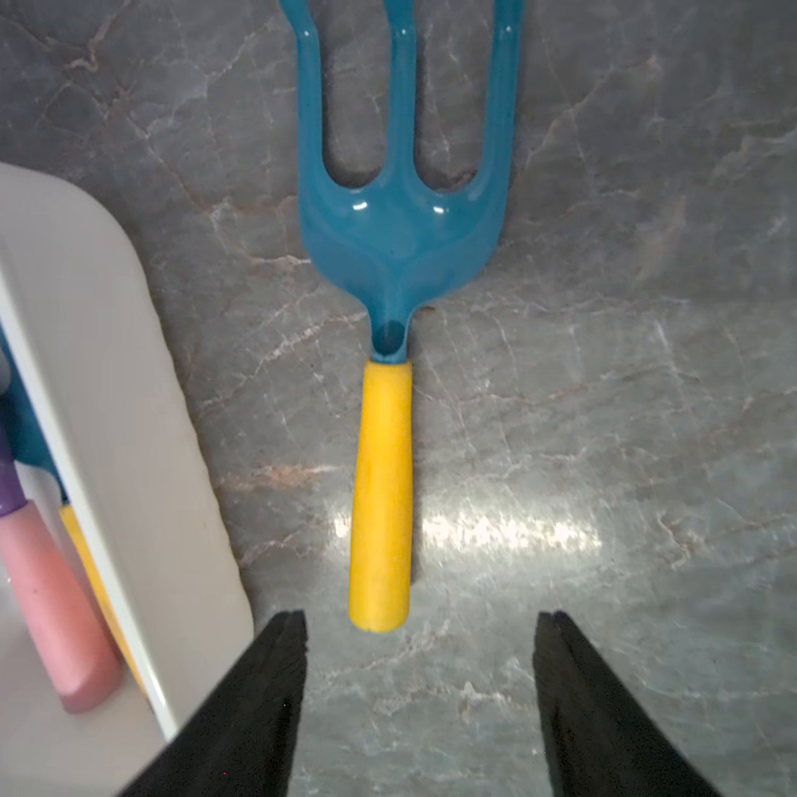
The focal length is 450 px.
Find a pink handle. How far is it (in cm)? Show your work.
Pixel: (60, 616)
Edges: (13, 513), (100, 703)
Size in pixels = sqrt((100 - 13)^2 + (703 - 513)^2) = 209 px
Real size ≈ 9.5 cm
Distance from the camera = focal length * real size / size in pixels = 450 * 9.5 / 209 = 20.5 cm
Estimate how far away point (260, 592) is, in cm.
21.1
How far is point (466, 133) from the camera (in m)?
0.146
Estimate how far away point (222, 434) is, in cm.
19.3
